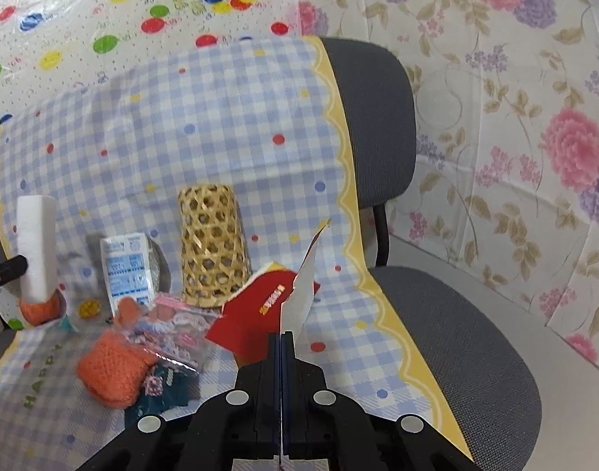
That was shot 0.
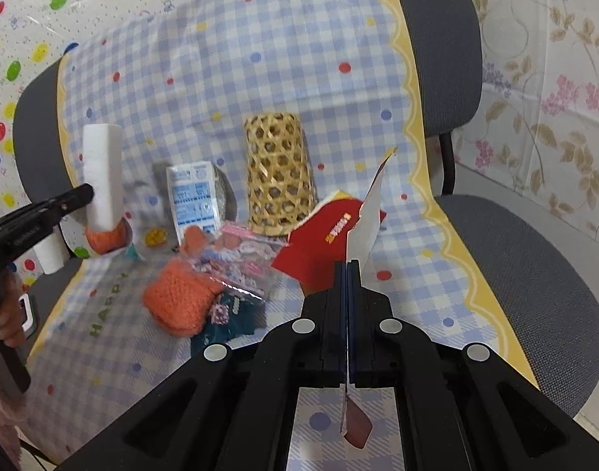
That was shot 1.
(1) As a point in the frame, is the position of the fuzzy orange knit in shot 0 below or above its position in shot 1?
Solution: below
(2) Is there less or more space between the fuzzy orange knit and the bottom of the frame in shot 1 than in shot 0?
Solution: more
